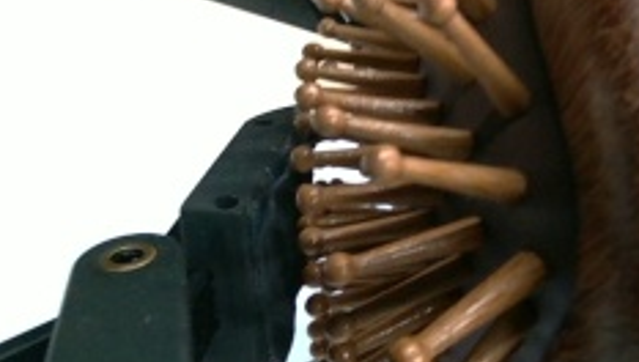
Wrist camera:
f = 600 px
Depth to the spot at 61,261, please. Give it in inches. Approximately 8.7in.
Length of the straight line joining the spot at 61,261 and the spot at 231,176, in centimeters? Approximately 15.6cm.
